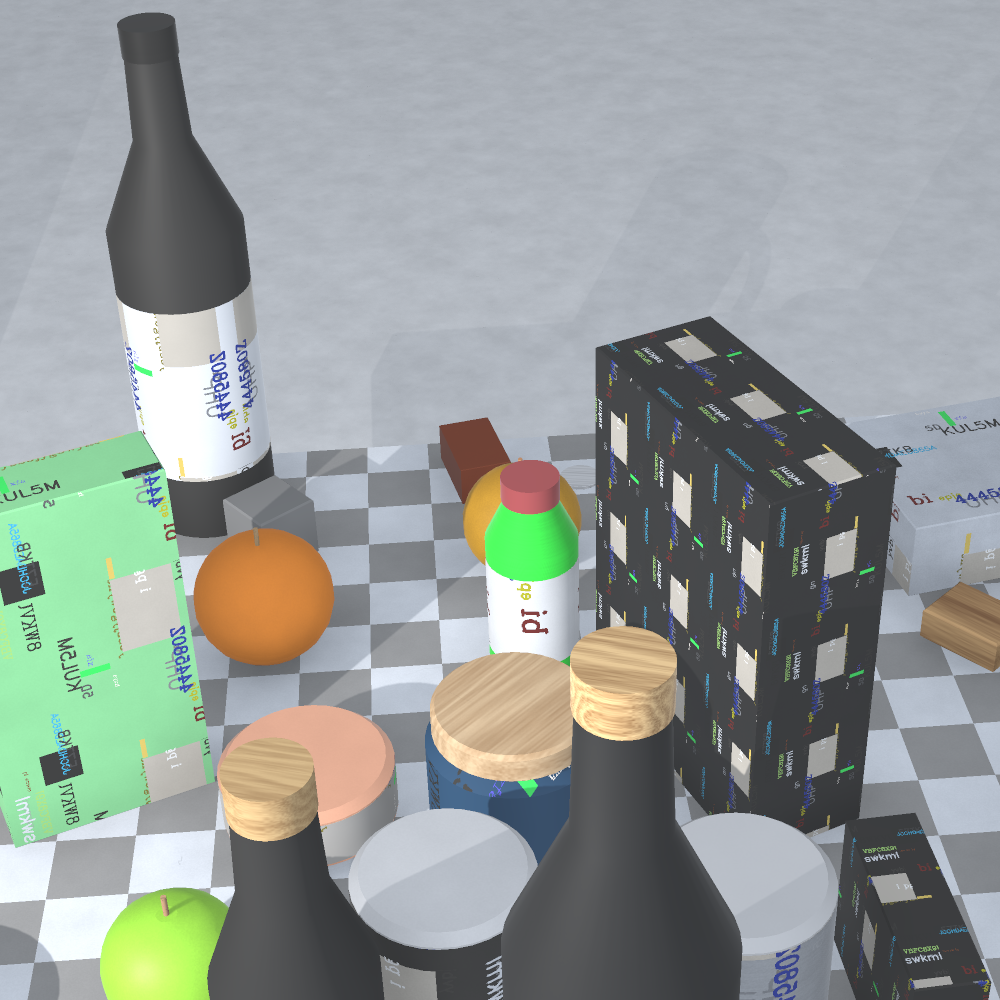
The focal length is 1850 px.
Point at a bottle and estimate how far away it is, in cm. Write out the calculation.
Position in the image: (185, 294)
Edge pixels: (115, 285), (248, 263)
Apparent size = √((248 - 115)² + (285 - 263)²) = 135 px
Real size ≈ 7.4 cm
Distance from the camera = focal length · real size / apparent size = 1850 · 7.4 / 135 = 101.4 cm
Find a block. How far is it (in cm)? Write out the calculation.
Position in the image: (470, 452)
Edge pixels: (446, 467), (500, 442)
Apparent size = √((500 - 446)² + (467 - 442)²) = 60 px
Real size ≈ 3.6 cm
Distance from the camera = focal length · real size / apparent size = 1850 · 3.6 / 60 = 111.0 cm
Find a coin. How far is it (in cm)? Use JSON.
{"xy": [580, 476], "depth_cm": 113.6}
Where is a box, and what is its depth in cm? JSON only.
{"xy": [901, 918], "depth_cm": 73.7}
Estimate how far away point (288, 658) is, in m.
0.98
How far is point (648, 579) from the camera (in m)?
0.88
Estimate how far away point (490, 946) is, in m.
0.70
